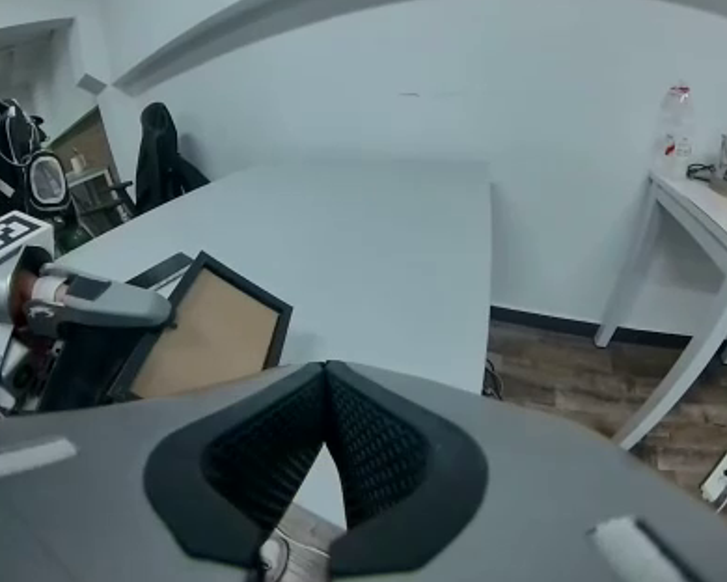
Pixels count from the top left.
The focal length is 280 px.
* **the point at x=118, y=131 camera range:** 150 centimetres
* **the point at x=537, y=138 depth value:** 74 centimetres
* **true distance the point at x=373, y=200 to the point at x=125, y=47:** 200 centimetres
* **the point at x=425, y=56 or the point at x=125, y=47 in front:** The point at x=425, y=56
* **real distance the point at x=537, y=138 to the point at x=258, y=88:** 117 centimetres
